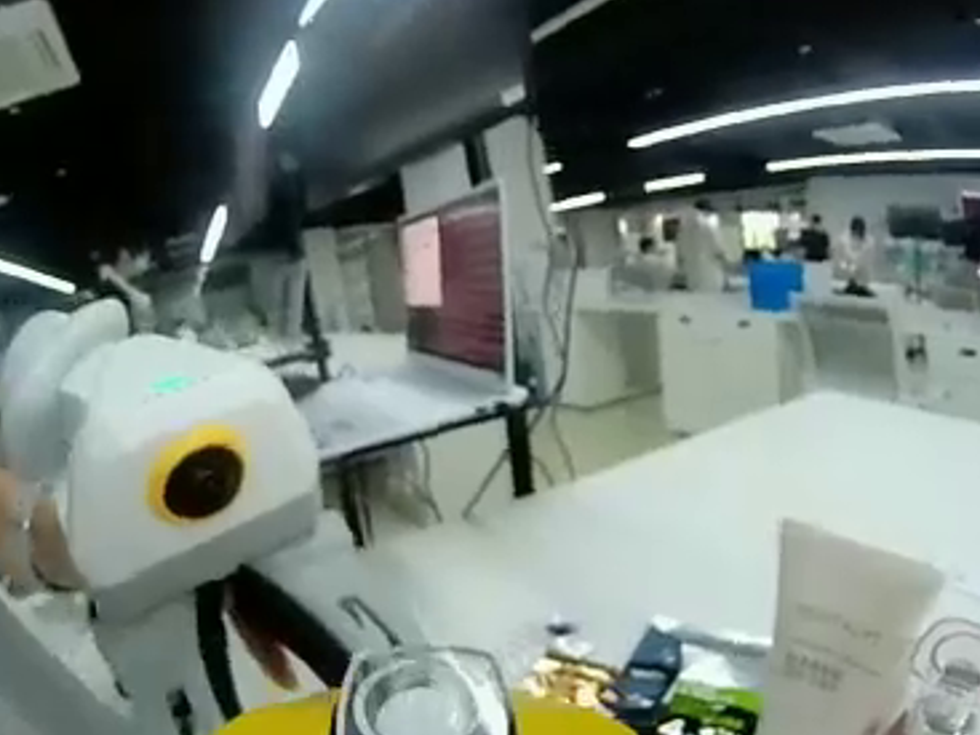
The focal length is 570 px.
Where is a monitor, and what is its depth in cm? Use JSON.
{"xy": [452, 244], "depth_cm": 71.1}
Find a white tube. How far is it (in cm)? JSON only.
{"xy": [850, 600], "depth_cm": 13.3}
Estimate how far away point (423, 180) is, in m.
4.501
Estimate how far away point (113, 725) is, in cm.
27.5
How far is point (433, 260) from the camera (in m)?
0.775
